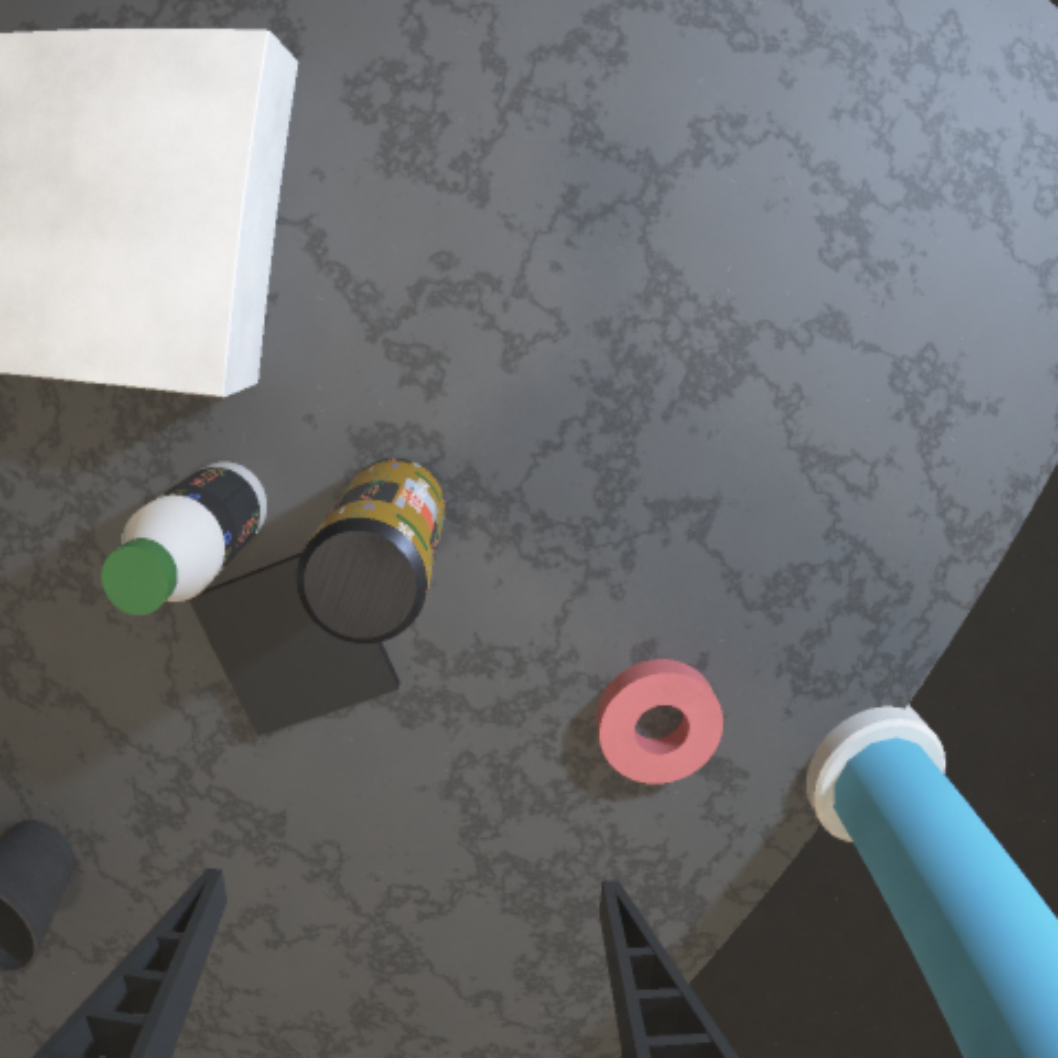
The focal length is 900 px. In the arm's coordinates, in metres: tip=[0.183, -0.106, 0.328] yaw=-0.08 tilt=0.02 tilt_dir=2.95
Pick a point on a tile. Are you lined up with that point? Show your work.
Tile: pixel (285, 651)
Spot straight below the gripper: (471, 468)
Gap right in the image: about -0.103 m
Gap up in the image: about -0.104 m
Image right, in the arm's axes = (cos(yaw), sin(yaw)) = (cos(-0.08), sin(-0.08)) = (0.997, -0.080)
Image up, in the arm's axes = (-sin(yaw), cos(yaw)) = (0.080, 0.997)
Move = gap right * image right + gap up * image up = -0.103 * (0.997, -0.080) + (-0.104) * (0.080, 0.997) = (-0.111, -0.095) m
Goal = tip + move = (0.183, -0.106) + (-0.111, -0.095) = (0.072, -0.201) m
Length of the move = sqrt((-0.111)^2 + (-0.095)^2) = 0.146 m
Lined up (within 0.02 m)? 0.146 >= 0.02, so no
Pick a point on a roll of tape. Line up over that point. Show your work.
Roll of tape: pixel (646, 695)
Spot straight below the gripper: (471, 468)
Gap right in the image: about 0.099 m
Gap up in the image: about -0.121 m
Image right, in the arm's axes = (cos(yaw), sin(yaw)) = (cos(-0.08), sin(-0.08)) = (0.997, -0.080)
Image up, in the arm's axes = (-sin(yaw), cos(yaw)) = (0.080, 0.997)
Move = gap right * image right + gap up * image up = 0.099 * (0.997, -0.080) + (-0.121) * (0.080, 0.997) = (0.089, -0.129) m
Goal = tip + move = (0.183, -0.106) + (0.089, -0.129) = (0.272, -0.235) m
Length of the move = sqrt(0.089^2 + (-0.129)^2) = 0.157 m
Lined up before the move (within 0.02 m)? 0.157 >= 0.02, so no
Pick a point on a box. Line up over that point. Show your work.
Box: pixel (109, 206)
Spot straight below the gripper: (471, 468)
Gap right in the image: about -0.171 m
Gap up in the image: about 0.138 m
Image right, in the arm's axes = (cos(yaw), sin(yaw)) = (cos(-0.08), sin(-0.08)) = (0.997, -0.080)
Image up, in the arm's axes = (-sin(yaw), cos(yaw)) = (0.080, 0.997)
Move = gap right * image right + gap up * image up = -0.171 * (0.997, -0.080) + 0.138 * (0.080, 0.997) = (-0.159, 0.151) m
Goal = tip + move = (0.183, -0.106) + (-0.159, 0.151) = (0.024, 0.045) m
Length of the move = sqrt((-0.159)^2 + 0.151^2) = 0.219 m
Lined up before the move (within 0.02 m)? 0.219 >= 0.02, so no
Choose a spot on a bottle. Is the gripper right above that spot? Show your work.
Bottle: pixel (184, 538)
Spot straight below the gripper: (471, 468)
Gap right in the image: about -0.122 m
Gap up in the image: about -0.011 m
Image right, in the arm's axes = (cos(yaw), sin(yaw)) = (cos(-0.08), sin(-0.08)) = (0.997, -0.080)
Image up, in the arm's axes = (-sin(yaw), cos(yaw)) = (0.080, 0.997)
Move = gap right * image right + gap up * image up = -0.122 * (0.997, -0.080) + (-0.011) * (0.080, 0.997) = (-0.123, -0.001) m
Goal = tip + move = (0.183, -0.106) + (-0.123, -0.001) = (0.060, -0.107) m
Length of the move = sqrt((-0.123)^2 + (-0.001)^2) = 0.123 m
Lined up (within 0.02 m)? 0.123 >= 0.02, so no
